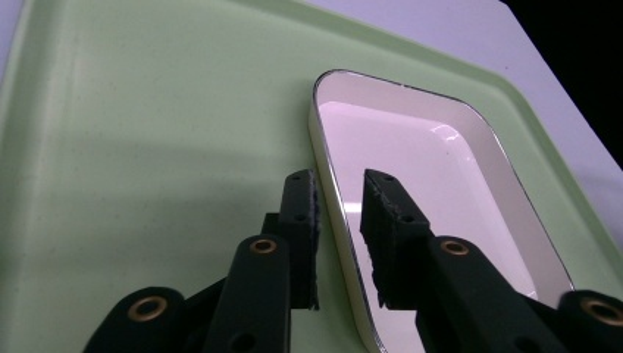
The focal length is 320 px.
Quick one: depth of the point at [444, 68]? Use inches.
Roughly 11.0 in.
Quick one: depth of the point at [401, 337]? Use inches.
Roughly 5.4 in.
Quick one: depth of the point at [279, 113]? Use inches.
Roughly 6.5 in.
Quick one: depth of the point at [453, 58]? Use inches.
Roughly 10.9 in.
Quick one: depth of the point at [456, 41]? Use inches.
Roughly 13.6 in.
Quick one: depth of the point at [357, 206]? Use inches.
Roughly 6.3 in.
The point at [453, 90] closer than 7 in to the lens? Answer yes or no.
No.
